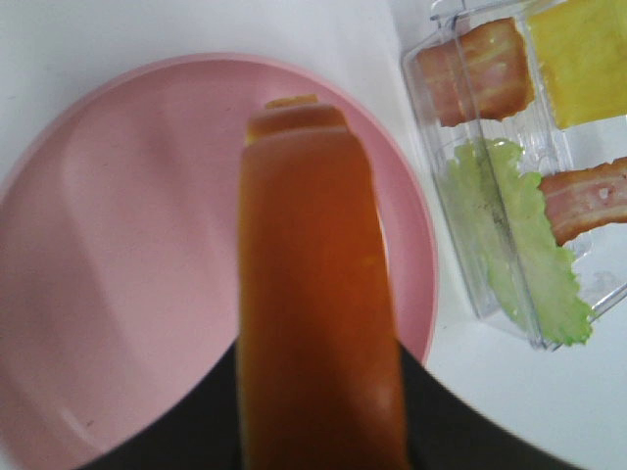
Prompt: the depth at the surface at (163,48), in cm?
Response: 23.4 cm

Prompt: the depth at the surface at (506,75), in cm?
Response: 23.2 cm

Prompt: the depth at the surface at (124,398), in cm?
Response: 21.2 cm

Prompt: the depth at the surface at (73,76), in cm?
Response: 21.6 cm

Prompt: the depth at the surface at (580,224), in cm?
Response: 34.6 cm

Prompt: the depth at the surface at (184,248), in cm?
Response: 22.6 cm

